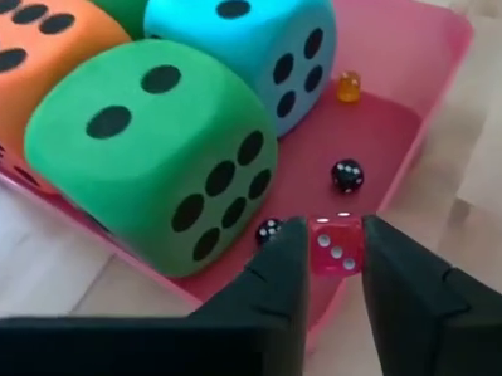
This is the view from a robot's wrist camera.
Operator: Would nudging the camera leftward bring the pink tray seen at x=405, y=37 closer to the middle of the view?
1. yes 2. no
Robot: 2. no
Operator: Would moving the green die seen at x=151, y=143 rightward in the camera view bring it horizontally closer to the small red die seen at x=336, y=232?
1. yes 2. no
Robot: 1. yes
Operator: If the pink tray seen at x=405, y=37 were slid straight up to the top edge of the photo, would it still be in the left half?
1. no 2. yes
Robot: 1. no
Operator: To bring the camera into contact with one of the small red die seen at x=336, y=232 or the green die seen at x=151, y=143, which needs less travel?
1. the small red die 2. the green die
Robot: 1. the small red die
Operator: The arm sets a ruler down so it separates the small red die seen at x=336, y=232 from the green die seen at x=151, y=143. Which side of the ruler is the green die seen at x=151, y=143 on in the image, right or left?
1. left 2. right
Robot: 1. left
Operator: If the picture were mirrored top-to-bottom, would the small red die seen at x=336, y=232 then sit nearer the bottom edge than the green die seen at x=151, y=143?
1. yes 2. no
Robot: 2. no
